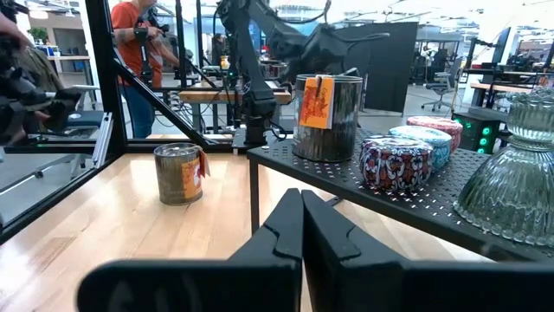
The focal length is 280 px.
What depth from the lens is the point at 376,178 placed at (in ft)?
0.888

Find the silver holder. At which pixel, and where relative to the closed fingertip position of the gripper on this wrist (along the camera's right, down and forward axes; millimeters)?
(326, 117), offset (45, -63, 207)

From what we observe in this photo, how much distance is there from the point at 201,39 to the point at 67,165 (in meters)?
1.736

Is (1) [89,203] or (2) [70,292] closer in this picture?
(2) [70,292]

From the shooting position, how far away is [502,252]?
0.639ft

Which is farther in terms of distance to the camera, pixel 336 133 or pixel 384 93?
pixel 384 93

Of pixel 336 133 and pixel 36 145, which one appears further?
pixel 36 145

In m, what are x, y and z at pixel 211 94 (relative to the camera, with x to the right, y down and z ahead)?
(-0.279, -0.268, 1.195)

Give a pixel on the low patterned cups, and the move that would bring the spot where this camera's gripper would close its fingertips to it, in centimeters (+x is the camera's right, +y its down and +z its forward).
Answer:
(396,163), offset (10.0, -1.3, 15.0)

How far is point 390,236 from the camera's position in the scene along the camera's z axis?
0.419m

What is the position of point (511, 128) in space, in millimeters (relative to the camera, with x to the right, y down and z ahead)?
(188, -23, 222)

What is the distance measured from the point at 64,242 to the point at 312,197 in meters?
0.441

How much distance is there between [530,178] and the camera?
20.6cm

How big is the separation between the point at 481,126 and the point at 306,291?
2.694 meters

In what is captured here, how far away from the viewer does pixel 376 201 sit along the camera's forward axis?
25.1cm

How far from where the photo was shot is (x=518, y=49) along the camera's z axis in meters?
3.263

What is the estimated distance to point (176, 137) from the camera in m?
0.816

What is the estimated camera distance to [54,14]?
3485 mm

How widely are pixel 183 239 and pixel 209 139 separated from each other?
41.4 centimetres
